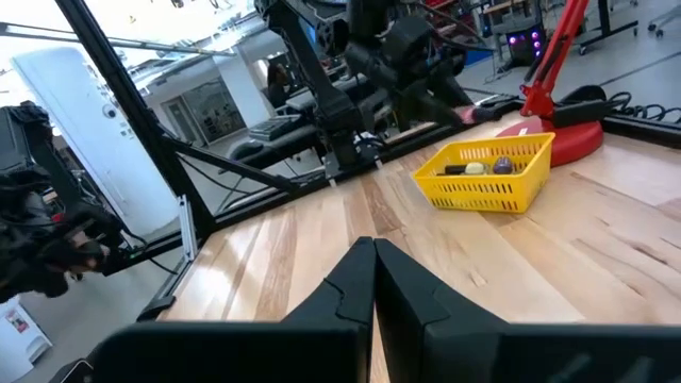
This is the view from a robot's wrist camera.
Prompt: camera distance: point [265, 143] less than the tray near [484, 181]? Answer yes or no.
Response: no

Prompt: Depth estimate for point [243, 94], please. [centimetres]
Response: The camera is 471.7cm from point [243, 94].

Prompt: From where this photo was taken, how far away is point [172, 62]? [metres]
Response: The depth is 4.361m.

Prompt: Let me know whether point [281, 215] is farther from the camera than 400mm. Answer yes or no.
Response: yes

